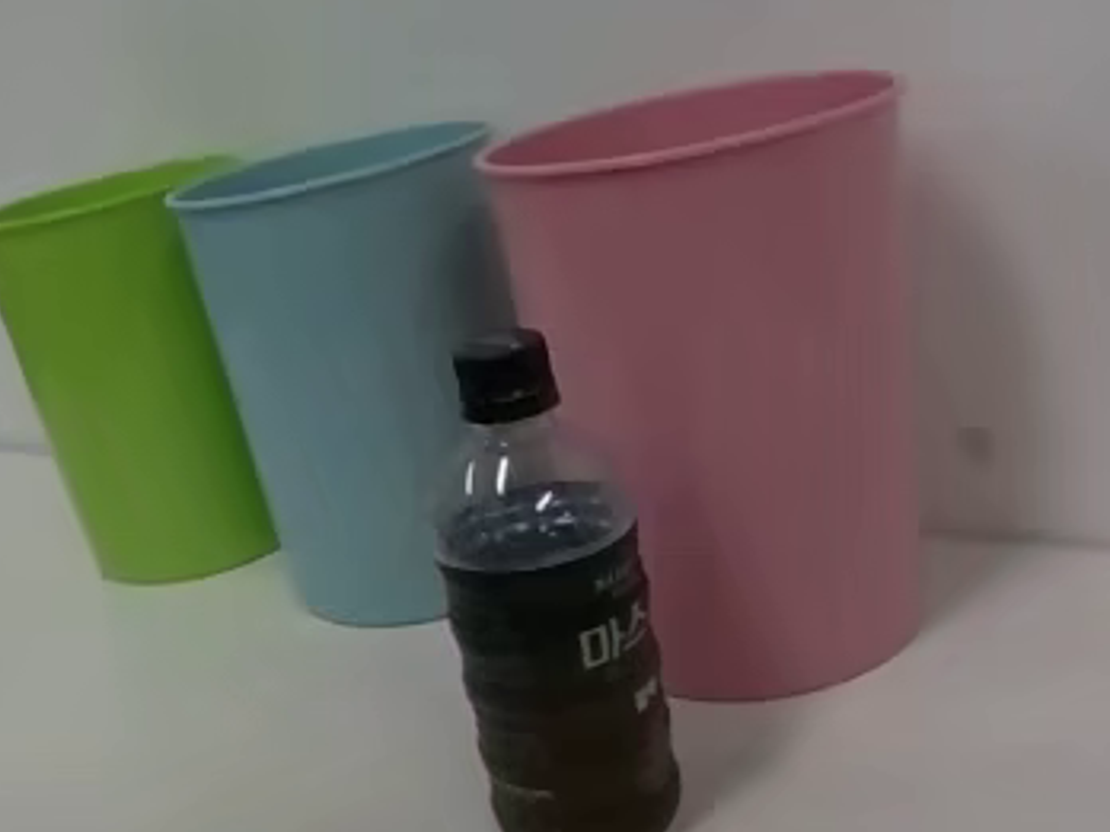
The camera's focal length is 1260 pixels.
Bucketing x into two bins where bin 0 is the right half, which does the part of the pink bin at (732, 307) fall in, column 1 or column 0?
column 0
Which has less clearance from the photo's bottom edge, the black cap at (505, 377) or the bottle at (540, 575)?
the bottle
